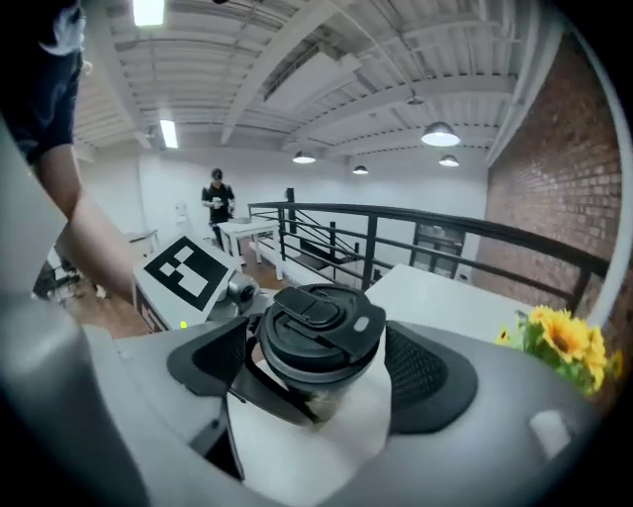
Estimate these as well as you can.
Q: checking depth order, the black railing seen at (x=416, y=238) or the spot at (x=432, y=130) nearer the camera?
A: The spot at (x=432, y=130) is closer to the camera.
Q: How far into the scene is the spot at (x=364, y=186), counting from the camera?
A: Somewhere near 5.37 m.
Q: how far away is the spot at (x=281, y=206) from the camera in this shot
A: 1.86 m or so.
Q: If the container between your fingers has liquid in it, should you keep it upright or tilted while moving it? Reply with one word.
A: Upright
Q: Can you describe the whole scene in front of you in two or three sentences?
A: I'm looking into a bright, white-walled loft with exposed ceiling beams, hanging lamps and a brick wall on the right. A cup with a black lid is between my gripper fingers, with a black-and-white square marker to its left and yellow flowers to its right. Further back, a person in dark clothes stands near a white table, and a dark railing crosses the room.
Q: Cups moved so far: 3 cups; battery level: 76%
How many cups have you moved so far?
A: 3 cups
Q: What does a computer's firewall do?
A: It filters network traffic
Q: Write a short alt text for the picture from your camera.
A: A gripper's view of a black-lidded cup in a white loft with a dark railing and yellow flowers.
